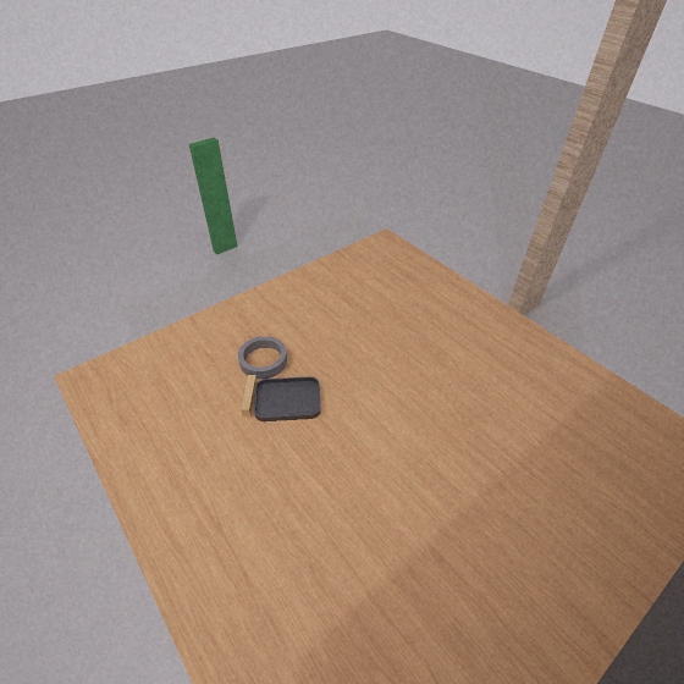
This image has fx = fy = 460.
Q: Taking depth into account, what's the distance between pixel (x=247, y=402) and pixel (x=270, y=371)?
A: 3.4 in
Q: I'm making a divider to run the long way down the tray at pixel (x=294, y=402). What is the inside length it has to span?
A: 4.6 in
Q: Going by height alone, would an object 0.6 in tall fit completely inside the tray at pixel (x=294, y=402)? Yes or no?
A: no
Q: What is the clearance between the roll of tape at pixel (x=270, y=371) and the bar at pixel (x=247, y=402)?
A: 0.3 in
